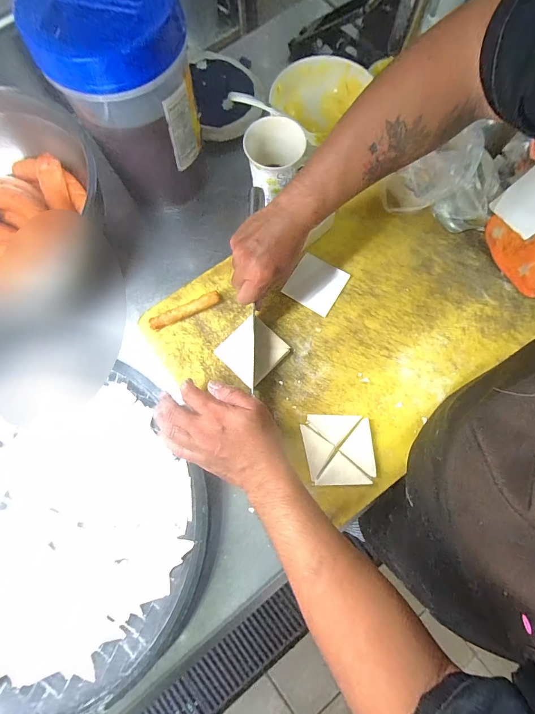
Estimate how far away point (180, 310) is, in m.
0.45
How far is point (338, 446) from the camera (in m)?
0.42
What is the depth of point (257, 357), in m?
0.43
